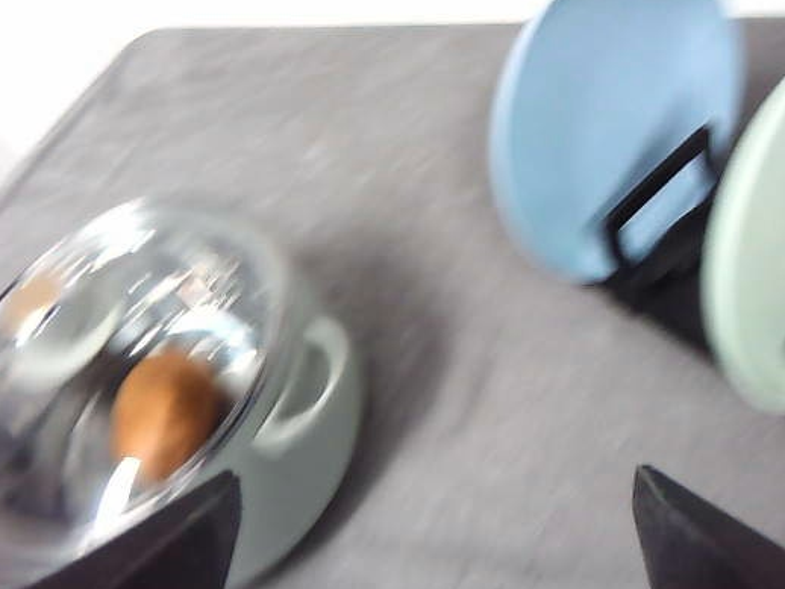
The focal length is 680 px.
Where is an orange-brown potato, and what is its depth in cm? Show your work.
Location: (167, 408)
Edges: (131, 456), (200, 360)
Span in the image = sqrt((200 - 131)**2 + (456 - 360)**2) = 118 px
True span ~ 7.6 cm
Depth = focal length * true span / span in the image = 680 * 7.6 / 118 = 43.8 cm
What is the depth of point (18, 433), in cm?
46.5
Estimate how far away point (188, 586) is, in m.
0.102
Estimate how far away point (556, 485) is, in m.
0.429
